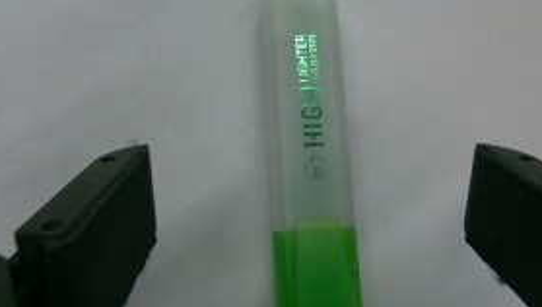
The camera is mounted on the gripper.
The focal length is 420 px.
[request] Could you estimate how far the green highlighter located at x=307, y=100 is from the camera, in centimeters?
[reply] 12.8 centimeters
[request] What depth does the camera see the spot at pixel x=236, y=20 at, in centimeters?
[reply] 14.8 centimeters
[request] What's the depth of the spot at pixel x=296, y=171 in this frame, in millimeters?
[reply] 123 millimeters
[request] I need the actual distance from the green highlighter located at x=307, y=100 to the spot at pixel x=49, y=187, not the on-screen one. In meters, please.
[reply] 0.083 meters
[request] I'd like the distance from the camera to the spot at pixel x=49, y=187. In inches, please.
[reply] 5.1 inches
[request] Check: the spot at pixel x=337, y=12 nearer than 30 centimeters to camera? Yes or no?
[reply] yes
